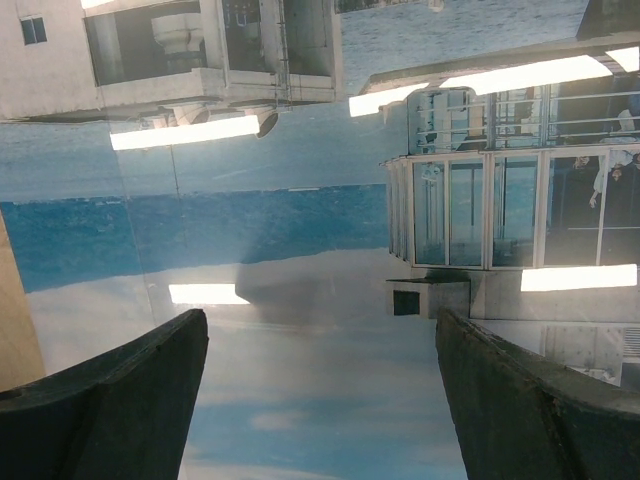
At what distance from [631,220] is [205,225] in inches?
5.59

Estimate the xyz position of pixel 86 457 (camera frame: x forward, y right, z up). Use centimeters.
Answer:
(7.3, -4.0, -3.7)

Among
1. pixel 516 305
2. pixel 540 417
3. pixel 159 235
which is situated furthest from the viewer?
pixel 159 235

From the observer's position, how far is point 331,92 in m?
0.143

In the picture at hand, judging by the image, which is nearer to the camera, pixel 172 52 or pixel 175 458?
pixel 175 458

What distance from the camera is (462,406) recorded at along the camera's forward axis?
0.119m

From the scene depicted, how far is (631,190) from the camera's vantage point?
0.125 metres

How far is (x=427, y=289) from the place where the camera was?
149 millimetres

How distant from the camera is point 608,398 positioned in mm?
71

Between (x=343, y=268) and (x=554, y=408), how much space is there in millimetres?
92

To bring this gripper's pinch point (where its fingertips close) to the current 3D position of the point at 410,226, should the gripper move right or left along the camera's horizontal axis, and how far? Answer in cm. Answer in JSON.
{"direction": "right", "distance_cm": 3.0}

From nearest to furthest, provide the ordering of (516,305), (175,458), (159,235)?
(175,458)
(516,305)
(159,235)

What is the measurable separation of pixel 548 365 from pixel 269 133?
0.110 meters

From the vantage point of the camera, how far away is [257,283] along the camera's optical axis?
0.166 m

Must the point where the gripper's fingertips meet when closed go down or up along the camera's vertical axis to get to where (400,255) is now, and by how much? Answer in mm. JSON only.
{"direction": "up", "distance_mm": 23}

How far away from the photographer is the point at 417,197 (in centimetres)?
14.3

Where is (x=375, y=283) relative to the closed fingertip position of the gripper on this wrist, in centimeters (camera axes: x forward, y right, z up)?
(0.6, 1.9, 1.3)

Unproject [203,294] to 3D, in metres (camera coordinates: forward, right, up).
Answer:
(0.173, -0.046, -0.022)

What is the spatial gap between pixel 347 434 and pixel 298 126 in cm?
12.0

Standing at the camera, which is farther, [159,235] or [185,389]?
[159,235]

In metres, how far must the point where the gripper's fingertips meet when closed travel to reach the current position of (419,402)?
0.051

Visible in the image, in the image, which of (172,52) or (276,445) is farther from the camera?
(276,445)

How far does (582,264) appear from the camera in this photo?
0.134 m

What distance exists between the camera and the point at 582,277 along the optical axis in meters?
0.135

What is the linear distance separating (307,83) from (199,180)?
0.054 metres

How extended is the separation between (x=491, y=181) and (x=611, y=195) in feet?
0.113

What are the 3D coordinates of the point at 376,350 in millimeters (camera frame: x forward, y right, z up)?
(160, 21, -41)
